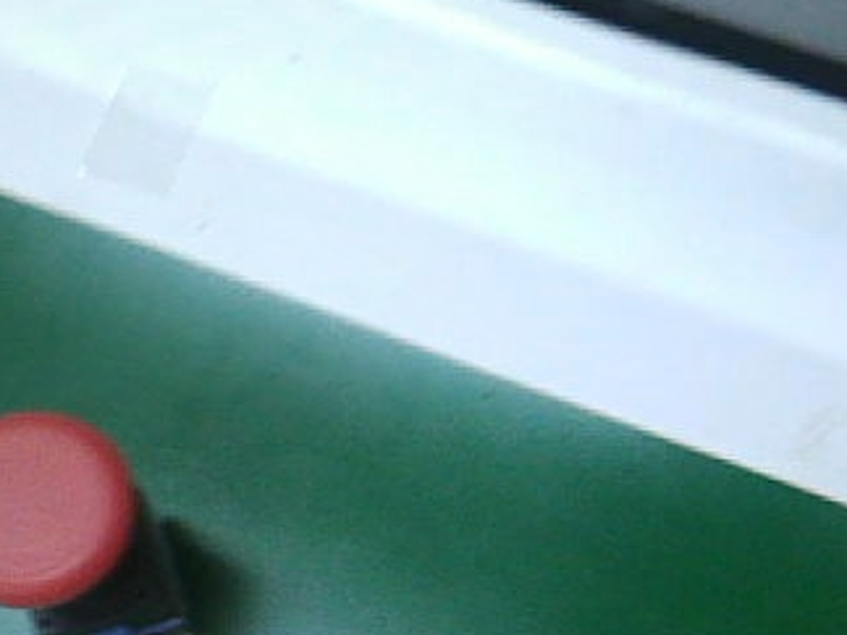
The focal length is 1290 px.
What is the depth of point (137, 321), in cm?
32.2
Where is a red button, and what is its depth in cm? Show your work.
Position in the image: (30, 507)
Edge pixels: (31, 413), (31, 607)
Apparent size = 607 - 413 = 194 px
Real size ≈ 3.4 cm
Depth = focal length × real size / apparent size = 1290 × 3.4 / 194 = 22.6 cm
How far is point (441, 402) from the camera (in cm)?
31.5
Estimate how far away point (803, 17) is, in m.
0.411
